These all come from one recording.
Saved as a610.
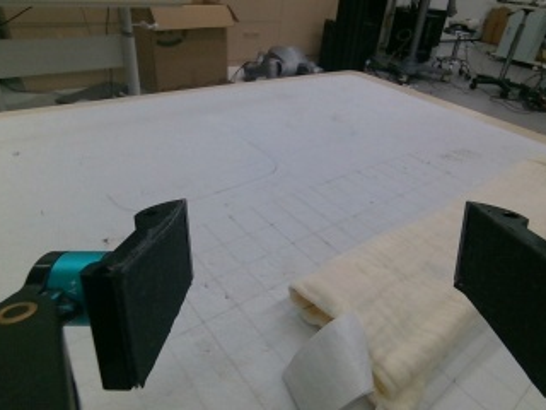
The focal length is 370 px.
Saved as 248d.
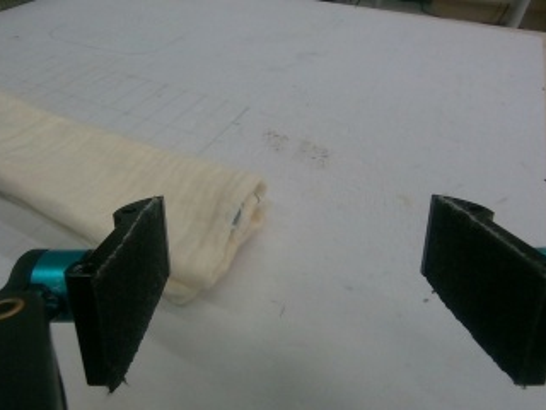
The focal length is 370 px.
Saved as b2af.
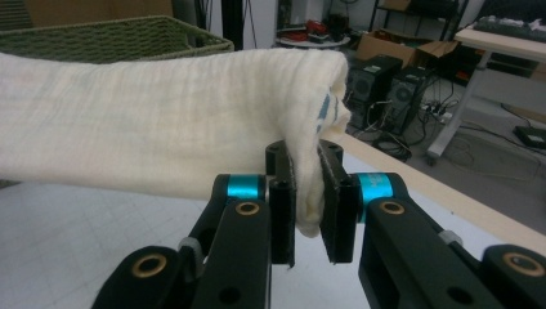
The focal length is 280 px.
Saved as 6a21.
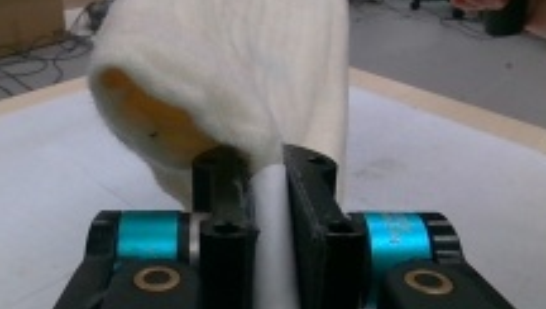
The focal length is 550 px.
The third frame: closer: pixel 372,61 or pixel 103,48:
pixel 103,48
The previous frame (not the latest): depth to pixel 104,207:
32.4 centimetres
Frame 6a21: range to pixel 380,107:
58.6 centimetres
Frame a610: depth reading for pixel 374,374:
15.8 centimetres
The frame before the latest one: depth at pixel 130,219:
31.2 centimetres
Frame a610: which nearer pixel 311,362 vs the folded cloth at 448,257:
pixel 311,362
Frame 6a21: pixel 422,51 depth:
297.9 centimetres
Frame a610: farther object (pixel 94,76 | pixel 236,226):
pixel 94,76
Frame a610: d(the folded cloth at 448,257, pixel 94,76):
259.9 centimetres
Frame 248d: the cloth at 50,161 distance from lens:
20.7 centimetres
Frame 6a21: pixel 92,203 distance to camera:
38.5 centimetres
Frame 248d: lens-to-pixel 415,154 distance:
24.0 centimetres
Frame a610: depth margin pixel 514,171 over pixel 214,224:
6.1 centimetres
